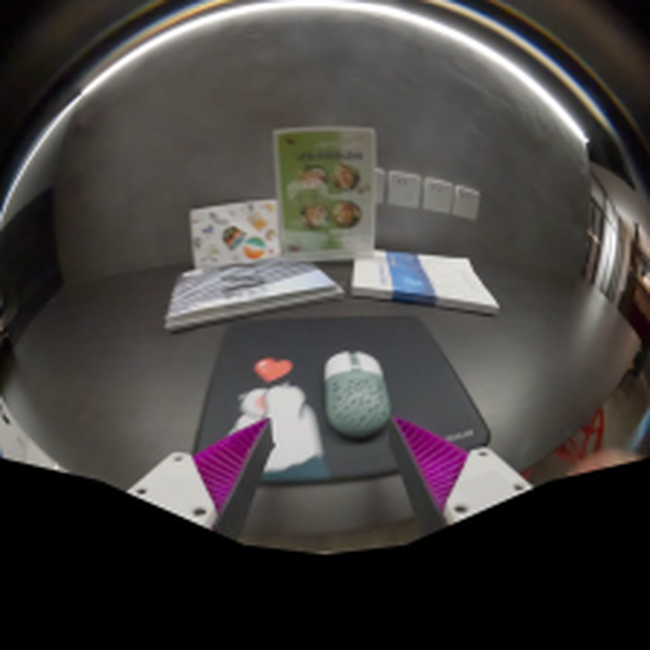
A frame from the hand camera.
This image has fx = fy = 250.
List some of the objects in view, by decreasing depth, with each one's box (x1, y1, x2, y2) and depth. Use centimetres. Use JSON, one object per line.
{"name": "white wall socket", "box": [453, 186, 479, 221], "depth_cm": 58.8}
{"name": "white wall socket", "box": [424, 177, 456, 215], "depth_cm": 57.4}
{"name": "white wall socket", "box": [389, 171, 421, 209], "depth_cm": 56.3}
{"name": "white patterned card", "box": [189, 200, 281, 270], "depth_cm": 55.4}
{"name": "white blue book", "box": [351, 250, 499, 313], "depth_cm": 48.2}
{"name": "green framed sign", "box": [273, 128, 377, 261], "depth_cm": 47.0}
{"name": "stack of magazines", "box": [165, 258, 345, 331], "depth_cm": 41.8}
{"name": "black mouse pad", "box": [194, 316, 490, 482], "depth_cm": 28.4}
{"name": "green computer mouse", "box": [325, 351, 392, 438], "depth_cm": 23.5}

